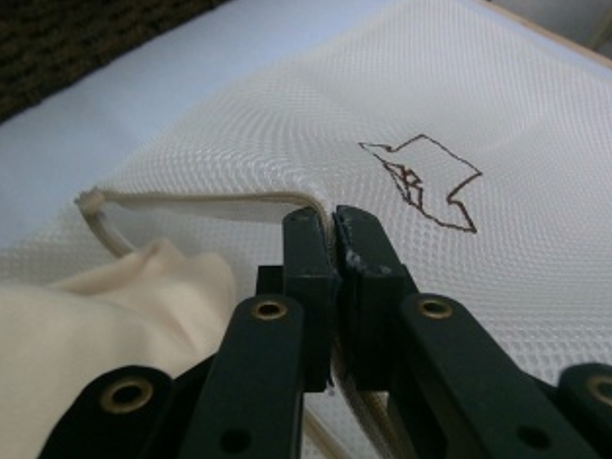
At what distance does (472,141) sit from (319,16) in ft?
0.54

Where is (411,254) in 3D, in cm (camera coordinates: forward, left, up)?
(22.6, -5.6, -1.4)

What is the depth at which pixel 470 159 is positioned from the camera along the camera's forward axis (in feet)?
0.84

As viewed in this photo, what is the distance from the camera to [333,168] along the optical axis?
0.25m

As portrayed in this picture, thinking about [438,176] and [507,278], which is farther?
[438,176]

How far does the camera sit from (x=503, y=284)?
216mm

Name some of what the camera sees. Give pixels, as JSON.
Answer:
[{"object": "mesh bag", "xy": [575, 239]}]

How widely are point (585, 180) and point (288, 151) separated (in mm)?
175

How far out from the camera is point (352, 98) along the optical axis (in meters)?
0.28

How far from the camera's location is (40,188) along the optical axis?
254mm

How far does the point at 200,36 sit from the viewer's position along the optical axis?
1.069 feet

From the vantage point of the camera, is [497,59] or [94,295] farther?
[497,59]

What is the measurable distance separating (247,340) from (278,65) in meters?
0.28

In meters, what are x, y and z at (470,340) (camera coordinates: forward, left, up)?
(0.064, -0.025, -0.017)

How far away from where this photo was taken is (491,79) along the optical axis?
29.3cm

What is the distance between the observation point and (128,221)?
223 millimetres

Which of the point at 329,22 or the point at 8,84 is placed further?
the point at 329,22

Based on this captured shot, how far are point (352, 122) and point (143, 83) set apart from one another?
15.1 centimetres
